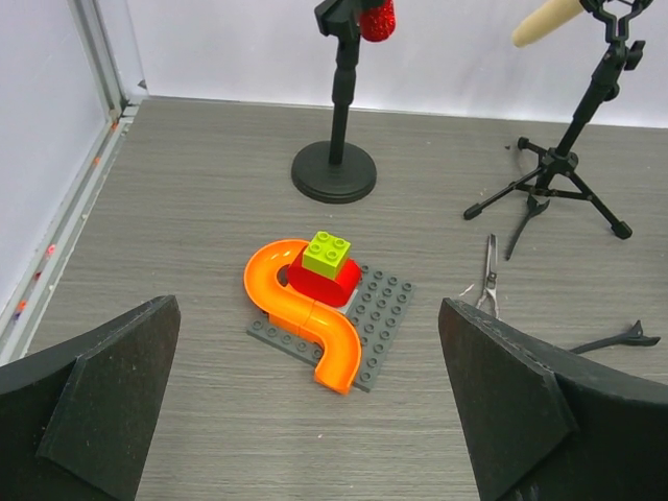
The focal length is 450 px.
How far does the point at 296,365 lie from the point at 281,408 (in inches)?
1.66

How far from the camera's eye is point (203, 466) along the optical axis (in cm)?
35.2

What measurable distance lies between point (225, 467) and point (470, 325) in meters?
0.302

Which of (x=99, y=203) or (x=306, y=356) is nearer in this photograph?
(x=306, y=356)

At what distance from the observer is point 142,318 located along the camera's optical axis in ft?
0.387

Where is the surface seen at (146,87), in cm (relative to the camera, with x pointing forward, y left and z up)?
(68.7, 29.2, 25.4)

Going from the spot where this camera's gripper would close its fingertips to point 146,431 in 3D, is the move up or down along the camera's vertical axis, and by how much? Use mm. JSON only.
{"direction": "down", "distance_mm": 31}

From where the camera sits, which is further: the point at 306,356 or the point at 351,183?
the point at 351,183

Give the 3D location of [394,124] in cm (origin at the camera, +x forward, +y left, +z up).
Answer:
(67.6, -8.9, 18.7)

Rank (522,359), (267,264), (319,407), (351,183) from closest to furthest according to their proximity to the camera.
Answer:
(522,359) → (319,407) → (267,264) → (351,183)

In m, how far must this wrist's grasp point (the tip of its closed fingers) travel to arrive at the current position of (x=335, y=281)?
0.247

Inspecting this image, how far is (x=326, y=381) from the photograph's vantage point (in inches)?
15.18

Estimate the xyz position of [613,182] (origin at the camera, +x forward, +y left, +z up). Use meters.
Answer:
(0.628, -0.382, 0.094)

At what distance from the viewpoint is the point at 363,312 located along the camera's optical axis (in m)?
0.444

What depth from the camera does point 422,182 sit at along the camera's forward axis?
0.595 m

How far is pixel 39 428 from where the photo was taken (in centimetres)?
7.3

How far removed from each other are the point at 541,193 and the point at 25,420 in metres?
0.604

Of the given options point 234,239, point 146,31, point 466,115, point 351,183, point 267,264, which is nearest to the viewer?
point 267,264

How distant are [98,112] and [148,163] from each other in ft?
0.520

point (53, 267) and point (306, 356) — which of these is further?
point (53, 267)

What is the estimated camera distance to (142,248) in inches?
19.09

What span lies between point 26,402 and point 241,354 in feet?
1.167

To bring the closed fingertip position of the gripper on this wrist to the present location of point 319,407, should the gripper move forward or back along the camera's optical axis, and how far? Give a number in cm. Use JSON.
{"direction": "forward", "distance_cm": 24.2}

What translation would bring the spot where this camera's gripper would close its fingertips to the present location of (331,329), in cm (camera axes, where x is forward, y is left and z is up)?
(26.0, -0.6, -5.3)

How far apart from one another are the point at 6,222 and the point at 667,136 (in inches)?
36.11

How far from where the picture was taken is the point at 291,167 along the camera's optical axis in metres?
0.591

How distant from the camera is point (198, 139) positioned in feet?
2.021
